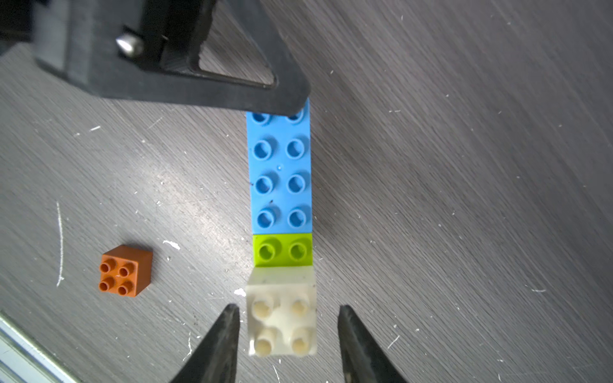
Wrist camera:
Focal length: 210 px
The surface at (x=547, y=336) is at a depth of 0.198 metres.
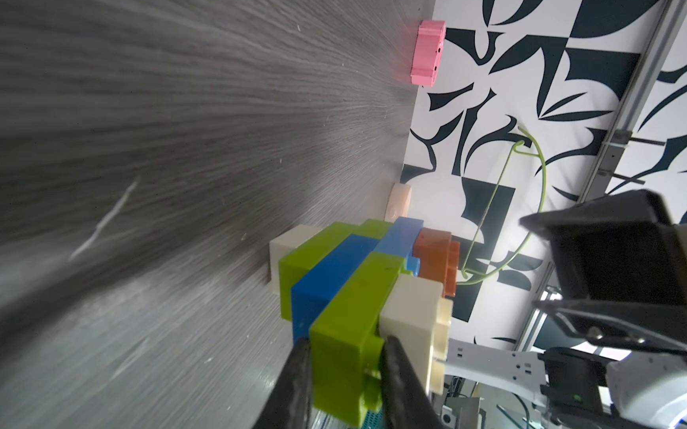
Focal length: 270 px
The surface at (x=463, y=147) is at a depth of 0.703 metres.
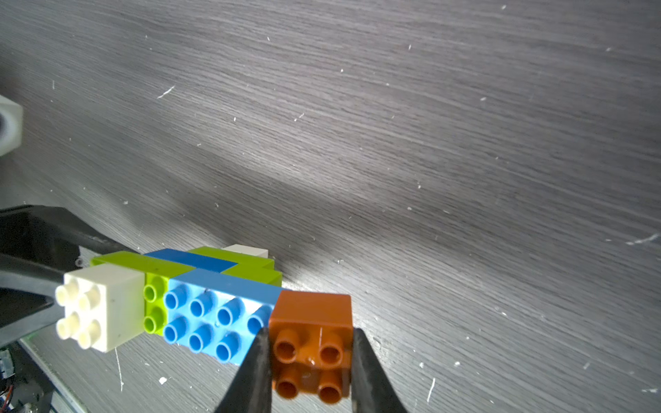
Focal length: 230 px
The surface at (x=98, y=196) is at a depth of 0.259 metres.
